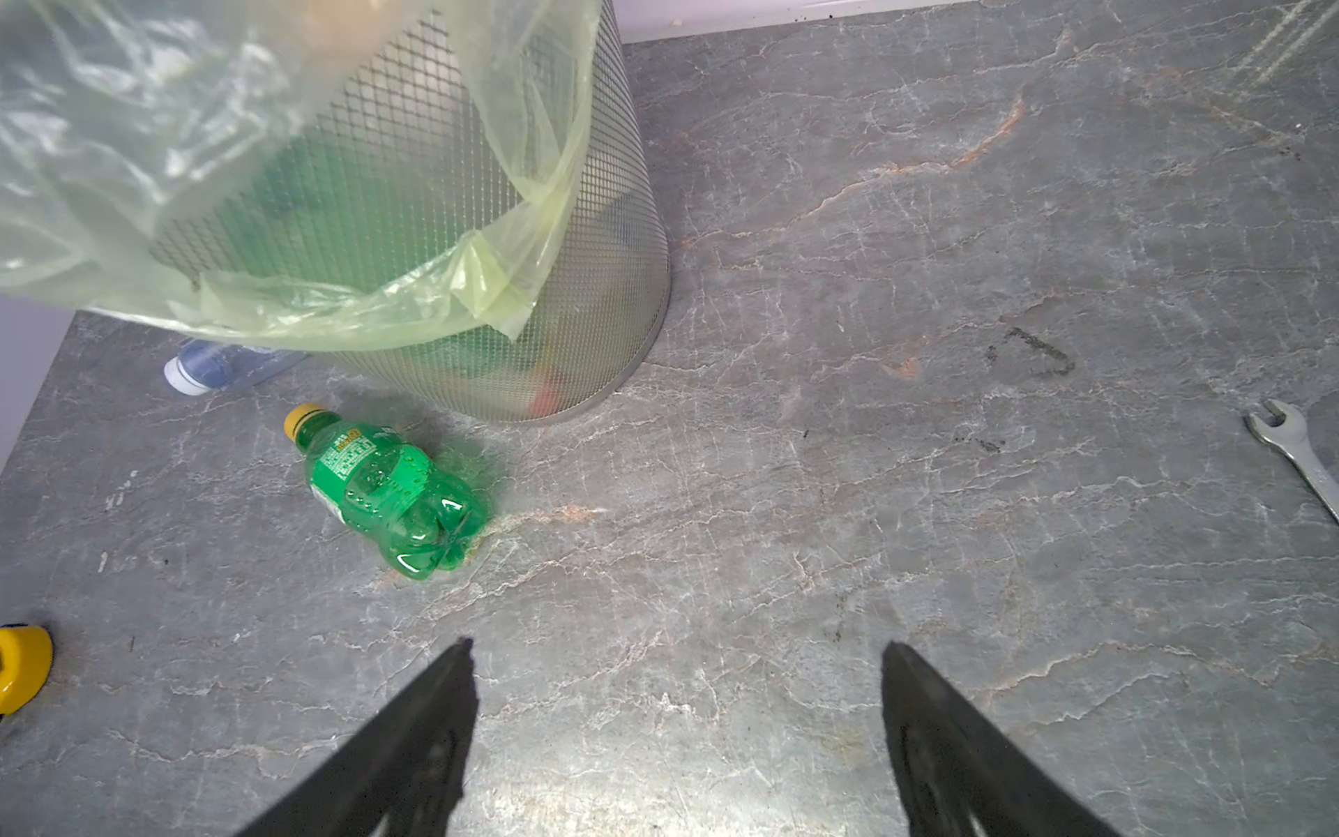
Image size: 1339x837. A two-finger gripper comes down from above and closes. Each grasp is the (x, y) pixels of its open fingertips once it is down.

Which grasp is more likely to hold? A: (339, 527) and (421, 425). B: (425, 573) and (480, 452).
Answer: A

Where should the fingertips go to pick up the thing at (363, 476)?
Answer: [[348, 547], [428, 426]]

